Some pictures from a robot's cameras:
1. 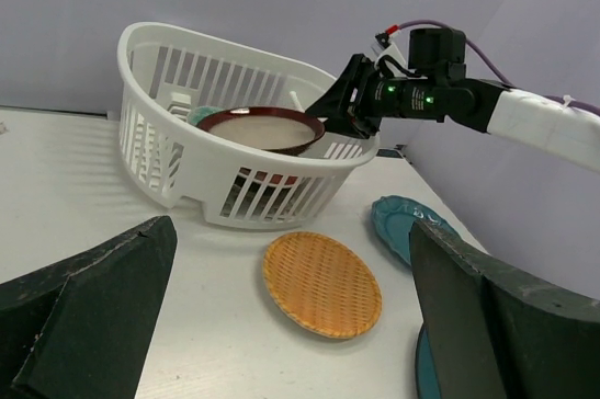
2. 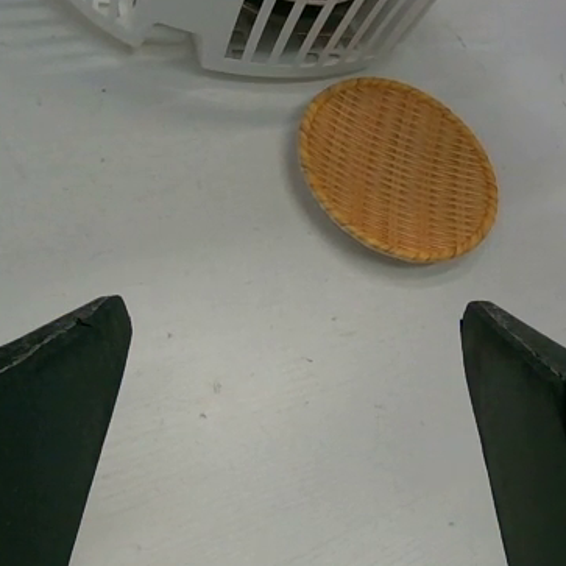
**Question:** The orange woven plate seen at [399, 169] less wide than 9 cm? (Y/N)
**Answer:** N

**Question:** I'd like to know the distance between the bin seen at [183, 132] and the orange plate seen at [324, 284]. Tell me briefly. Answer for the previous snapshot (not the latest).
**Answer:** Estimated: 28.3 cm.

